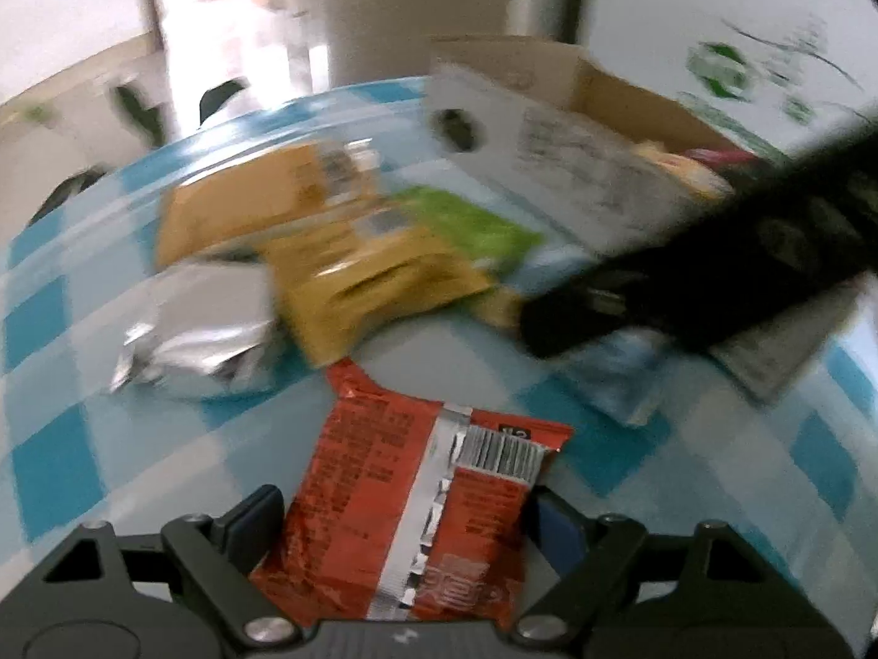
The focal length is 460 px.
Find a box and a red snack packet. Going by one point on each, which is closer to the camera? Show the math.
Box: at (526, 113), depth ≈ 21.9 cm
Red snack packet: at (402, 517), depth ≈ 13.3 cm
Depths: 13.3 < 21.9
Answer: red snack packet
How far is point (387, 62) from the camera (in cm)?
61.3
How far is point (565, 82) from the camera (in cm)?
33.8
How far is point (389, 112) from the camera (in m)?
0.334
